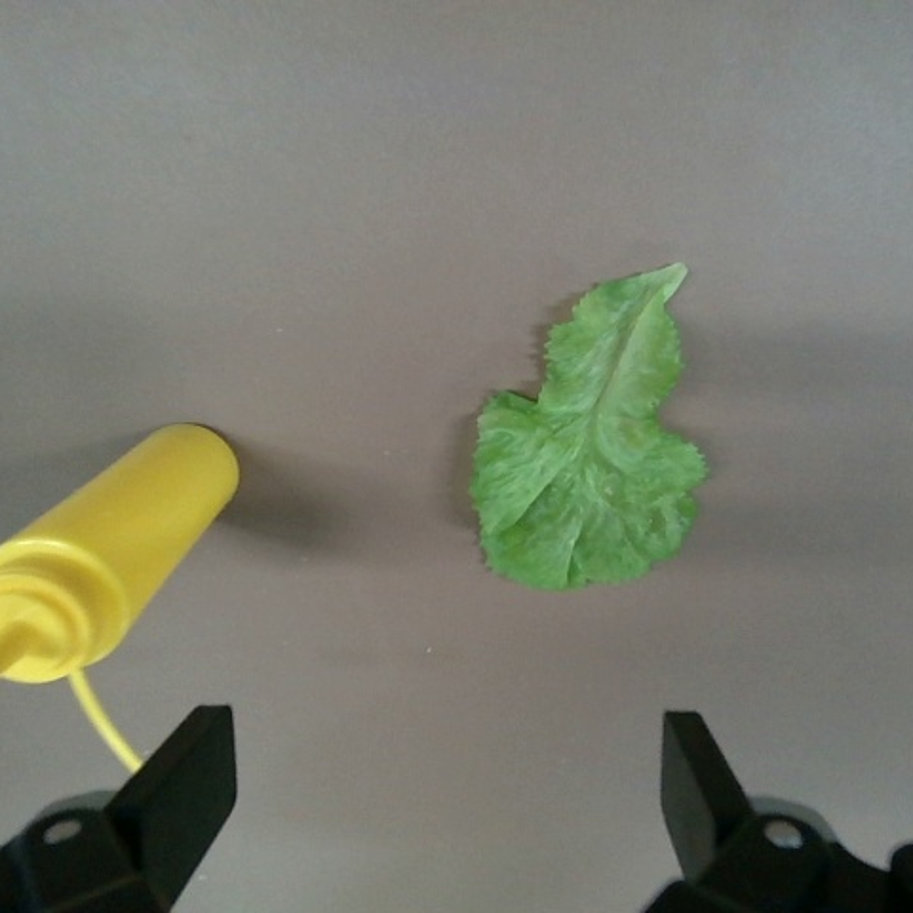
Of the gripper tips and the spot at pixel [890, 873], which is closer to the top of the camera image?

the gripper tips

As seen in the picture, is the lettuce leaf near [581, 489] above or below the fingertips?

above

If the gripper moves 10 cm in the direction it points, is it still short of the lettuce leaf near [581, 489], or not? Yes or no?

yes

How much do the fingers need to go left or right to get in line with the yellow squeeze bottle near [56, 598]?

12.2 cm left

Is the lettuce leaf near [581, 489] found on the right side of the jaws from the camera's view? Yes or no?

yes

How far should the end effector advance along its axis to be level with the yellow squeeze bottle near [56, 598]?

5.7 cm

